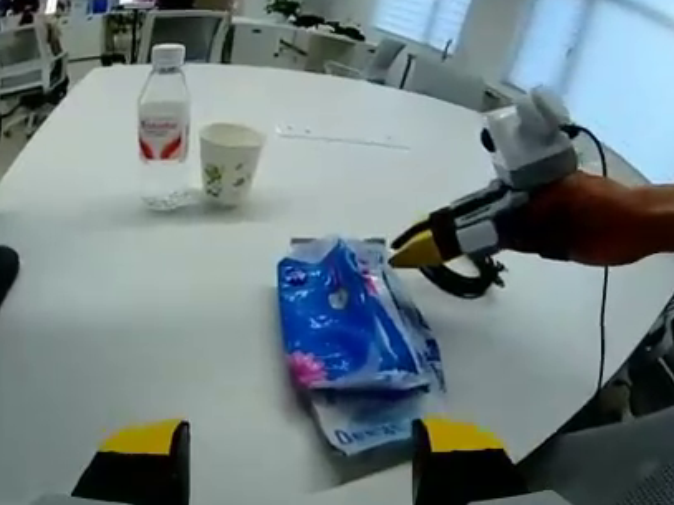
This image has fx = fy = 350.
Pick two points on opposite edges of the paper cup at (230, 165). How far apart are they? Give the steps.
Real span ≈ 5.8 cm
Edges: (201, 156), (254, 173)
Apparent span = √((254 − 201)² + (173 − 156)²) = 56 px
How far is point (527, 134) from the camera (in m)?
0.21
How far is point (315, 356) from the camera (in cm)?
23.7
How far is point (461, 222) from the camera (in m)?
0.26
